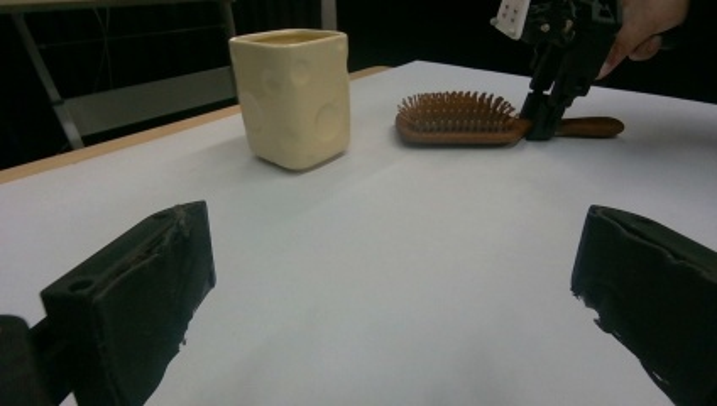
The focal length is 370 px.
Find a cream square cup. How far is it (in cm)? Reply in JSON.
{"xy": [288, 61], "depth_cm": 27.8}
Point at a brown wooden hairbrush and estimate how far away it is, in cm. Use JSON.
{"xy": [448, 117], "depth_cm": 37.5}
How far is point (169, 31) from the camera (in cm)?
158.4
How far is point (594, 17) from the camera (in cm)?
29.6
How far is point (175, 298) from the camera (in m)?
0.07
